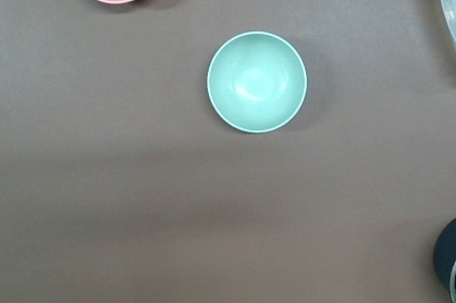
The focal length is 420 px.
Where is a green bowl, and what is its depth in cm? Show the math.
Position in the image: (257, 76)
Edges: (207, 81), (306, 81)
Size in the image = 306 - 207 = 99 px
True size: about 14.0 cm
Depth = focal length * true size / size in the image = 420 * 14.0 / 99 = 59.4 cm
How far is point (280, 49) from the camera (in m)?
0.594
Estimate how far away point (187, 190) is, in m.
0.667
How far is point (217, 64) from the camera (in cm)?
59.1
